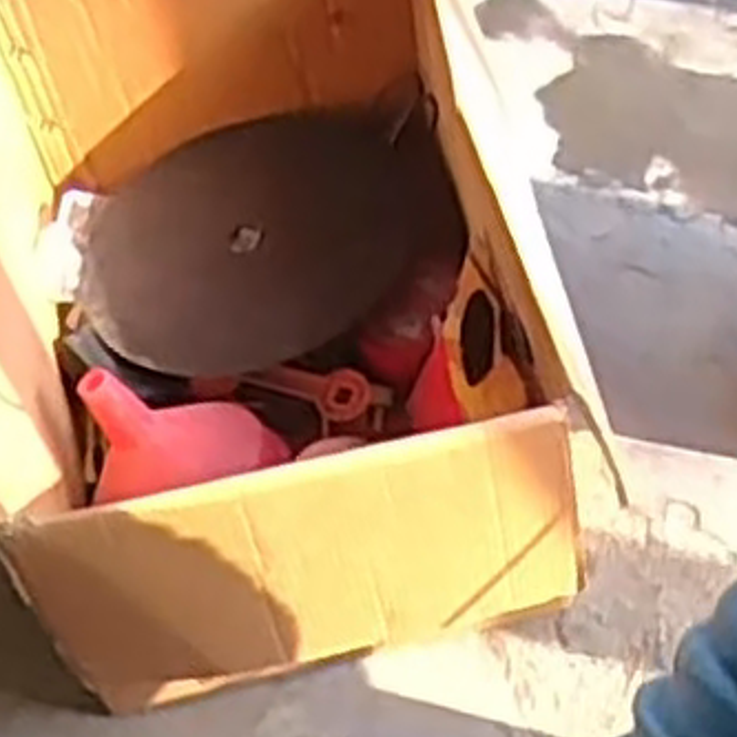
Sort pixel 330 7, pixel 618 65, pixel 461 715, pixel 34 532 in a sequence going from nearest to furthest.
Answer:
pixel 34 532 → pixel 461 715 → pixel 330 7 → pixel 618 65

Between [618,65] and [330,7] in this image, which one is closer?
[330,7]

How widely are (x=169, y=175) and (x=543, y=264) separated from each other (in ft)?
1.053

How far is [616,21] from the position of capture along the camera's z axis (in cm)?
143.2

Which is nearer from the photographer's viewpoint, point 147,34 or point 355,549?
point 355,549

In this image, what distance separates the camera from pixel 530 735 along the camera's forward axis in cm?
106.4

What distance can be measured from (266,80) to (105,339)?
271mm

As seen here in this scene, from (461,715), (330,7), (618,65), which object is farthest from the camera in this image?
(618,65)

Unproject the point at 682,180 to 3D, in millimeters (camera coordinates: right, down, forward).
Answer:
(282, -169, 1322)

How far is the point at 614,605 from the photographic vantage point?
1.100 meters

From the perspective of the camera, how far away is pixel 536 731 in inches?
42.06

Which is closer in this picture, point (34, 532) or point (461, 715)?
point (34, 532)

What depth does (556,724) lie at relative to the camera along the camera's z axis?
1.070 meters

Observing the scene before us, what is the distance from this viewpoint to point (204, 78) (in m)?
1.319

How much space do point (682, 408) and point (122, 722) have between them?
0.486m

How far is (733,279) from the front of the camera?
1.241 m

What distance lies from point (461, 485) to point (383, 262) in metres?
0.410

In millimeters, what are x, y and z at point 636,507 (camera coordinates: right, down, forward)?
(209, 109, 1153)

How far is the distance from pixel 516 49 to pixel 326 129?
0.235 metres

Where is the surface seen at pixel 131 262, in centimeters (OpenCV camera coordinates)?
(-19.1, -8.6, 123.9)

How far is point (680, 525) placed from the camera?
1134 millimetres

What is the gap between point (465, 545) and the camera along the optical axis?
924 mm

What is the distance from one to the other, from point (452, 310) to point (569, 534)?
24.6 centimetres
